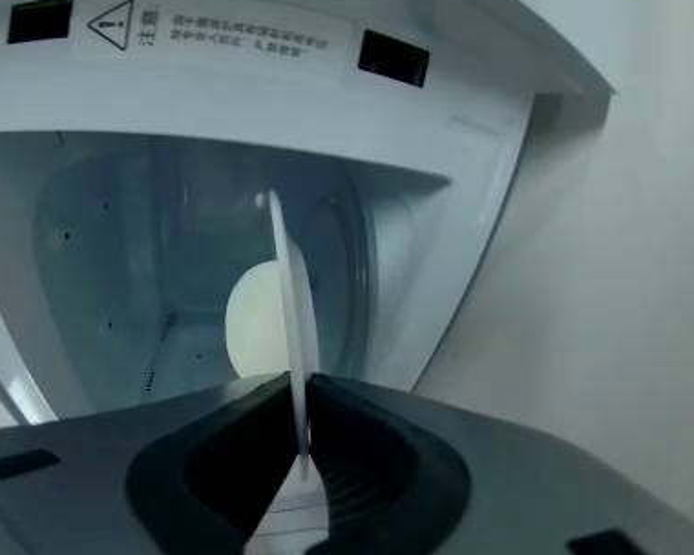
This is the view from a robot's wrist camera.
Of pixel [462, 272] and pixel [325, 83], the camera is closer to pixel [325, 83].
Pixel [329, 108] lies at a distance from the food at [251, 327] of about 11.2 centimetres.
Relative to the camera, the food at [251, 327] sits at a depth of 13.9 centimetres.
